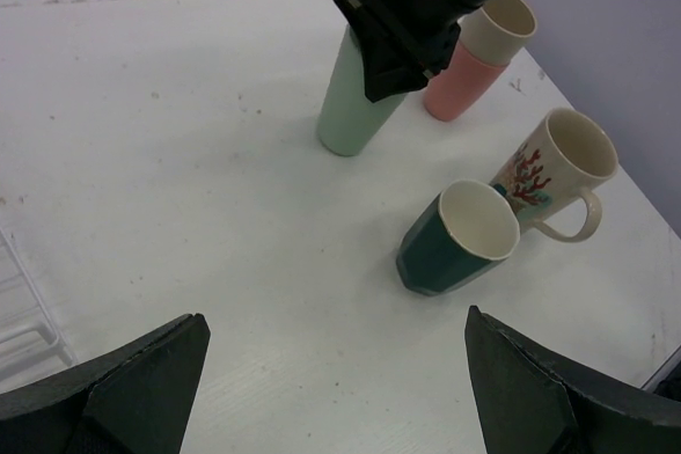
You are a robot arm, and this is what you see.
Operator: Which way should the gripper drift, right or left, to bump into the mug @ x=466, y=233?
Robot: right
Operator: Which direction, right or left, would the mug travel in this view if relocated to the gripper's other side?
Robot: left
